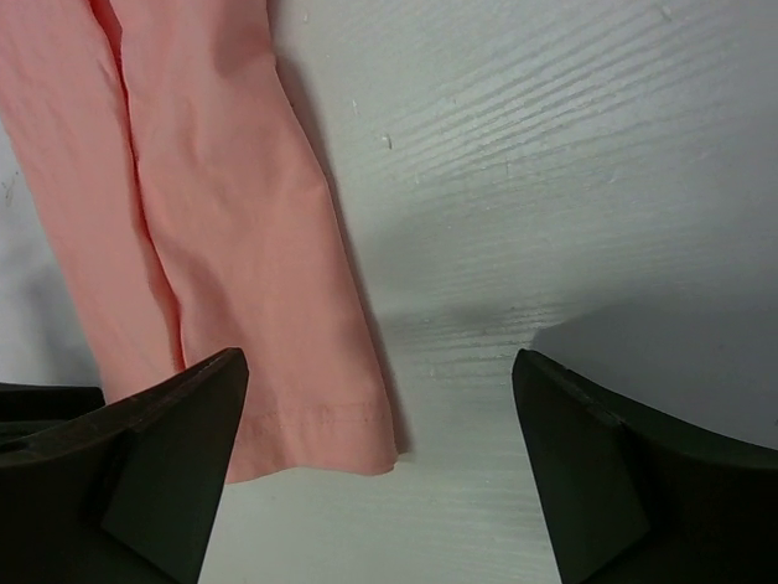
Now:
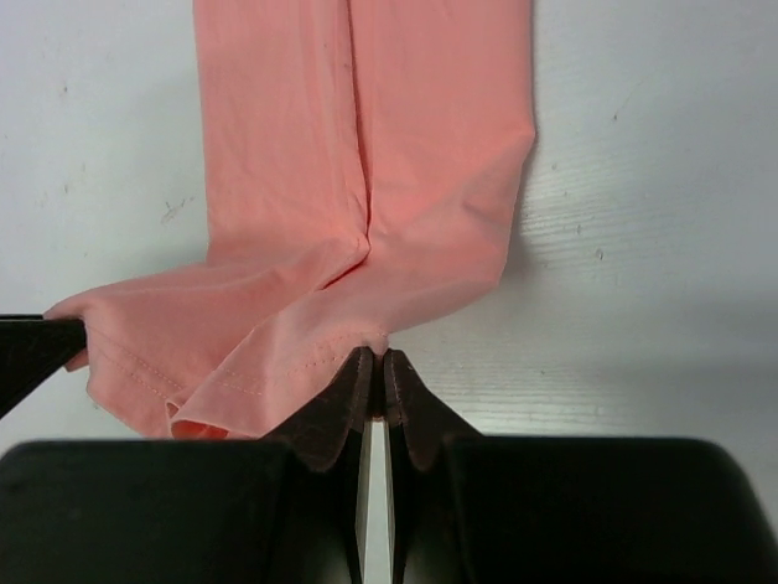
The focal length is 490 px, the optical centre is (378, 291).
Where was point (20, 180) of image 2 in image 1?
out of view
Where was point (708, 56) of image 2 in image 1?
out of view
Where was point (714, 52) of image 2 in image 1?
out of view
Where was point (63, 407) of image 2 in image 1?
hidden
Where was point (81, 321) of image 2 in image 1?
moved
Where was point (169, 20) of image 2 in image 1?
out of view
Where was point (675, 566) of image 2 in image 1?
on the gripper
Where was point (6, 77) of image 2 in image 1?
out of view
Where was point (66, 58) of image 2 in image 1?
out of view
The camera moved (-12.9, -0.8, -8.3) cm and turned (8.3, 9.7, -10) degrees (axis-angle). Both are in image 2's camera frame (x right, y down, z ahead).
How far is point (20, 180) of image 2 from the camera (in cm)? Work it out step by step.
Same point in image 1: out of view, so can't triangulate
Depth ≈ 45.0 cm
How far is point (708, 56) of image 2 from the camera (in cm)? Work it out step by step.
Same point in image 1: out of view, so can't triangulate
Depth ≈ 21.9 cm
